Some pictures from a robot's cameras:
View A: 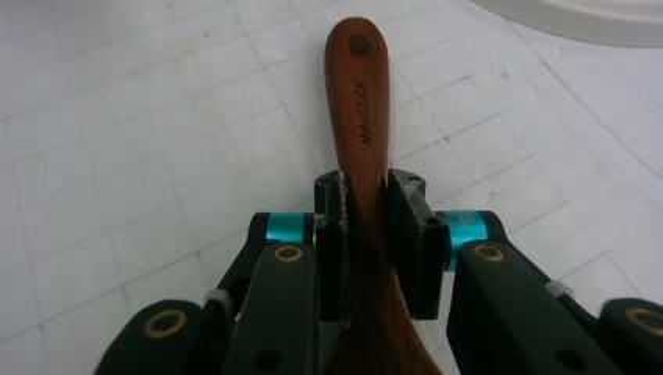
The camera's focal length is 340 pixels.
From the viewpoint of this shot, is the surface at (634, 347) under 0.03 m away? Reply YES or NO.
NO

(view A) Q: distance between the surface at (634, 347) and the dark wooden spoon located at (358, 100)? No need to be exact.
About 0.08 m

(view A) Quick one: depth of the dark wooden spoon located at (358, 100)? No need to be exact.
About 0.10 m

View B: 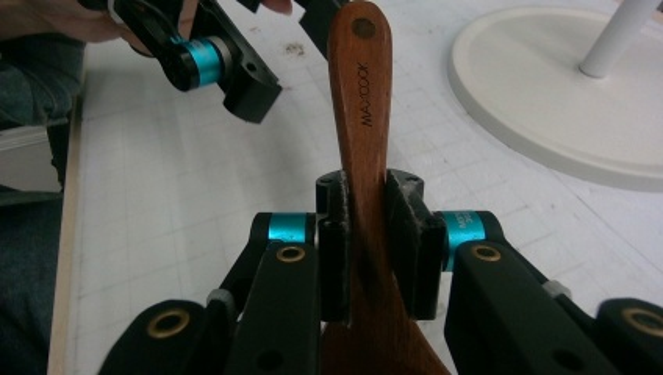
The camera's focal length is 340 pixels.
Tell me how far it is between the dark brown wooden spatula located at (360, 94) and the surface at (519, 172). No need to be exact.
About 0.15 m

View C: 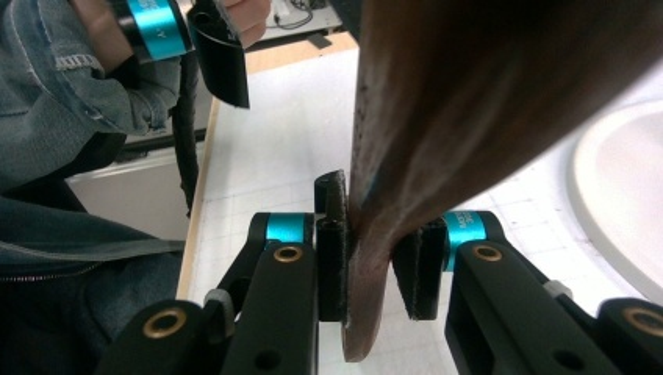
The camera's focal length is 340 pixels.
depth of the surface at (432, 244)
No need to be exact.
About 0.08 m

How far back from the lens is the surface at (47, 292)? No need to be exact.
About 0.29 m

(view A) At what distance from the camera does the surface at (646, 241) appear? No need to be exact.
About 0.11 m

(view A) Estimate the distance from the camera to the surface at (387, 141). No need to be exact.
About 0.10 m

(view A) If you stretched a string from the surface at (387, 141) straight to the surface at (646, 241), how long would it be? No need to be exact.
About 0.09 m

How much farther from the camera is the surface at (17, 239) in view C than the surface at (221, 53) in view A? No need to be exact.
0.15 m

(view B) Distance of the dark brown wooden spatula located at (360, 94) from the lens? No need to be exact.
About 0.10 m

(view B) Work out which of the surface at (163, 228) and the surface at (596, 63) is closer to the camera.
The surface at (163, 228)

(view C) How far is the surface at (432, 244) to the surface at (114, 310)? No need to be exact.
About 0.31 m

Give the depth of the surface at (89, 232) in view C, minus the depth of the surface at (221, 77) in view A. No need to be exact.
0.20 m

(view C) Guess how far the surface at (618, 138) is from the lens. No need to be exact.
About 0.24 m

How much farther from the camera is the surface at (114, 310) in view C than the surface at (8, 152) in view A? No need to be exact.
0.17 m

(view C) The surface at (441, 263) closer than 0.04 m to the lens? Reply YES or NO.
NO

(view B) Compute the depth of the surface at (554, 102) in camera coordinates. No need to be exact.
About 0.23 m

